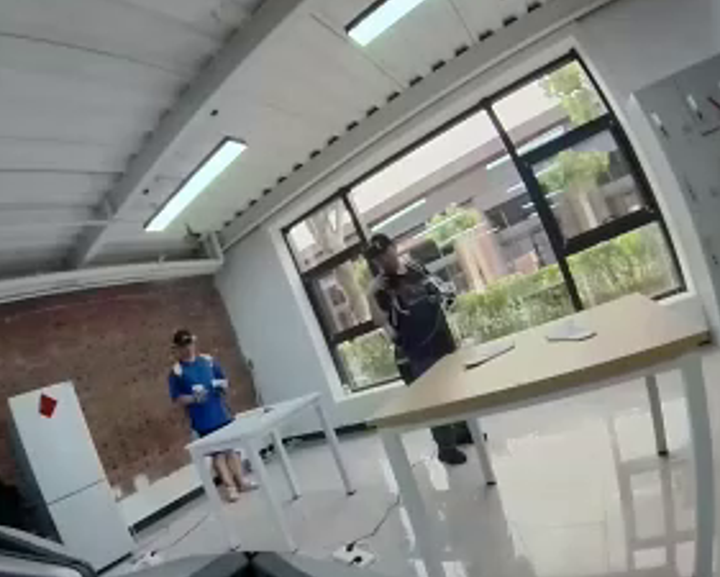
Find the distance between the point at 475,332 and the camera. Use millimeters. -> Around 3820 millimeters.
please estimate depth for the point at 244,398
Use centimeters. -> Around 439.2 centimeters.
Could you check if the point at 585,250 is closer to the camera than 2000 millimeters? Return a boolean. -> False
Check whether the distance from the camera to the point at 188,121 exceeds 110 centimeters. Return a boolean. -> True
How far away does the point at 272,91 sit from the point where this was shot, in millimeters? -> Around 2679 millimeters.
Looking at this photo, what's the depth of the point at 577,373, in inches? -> Around 37.1 inches.
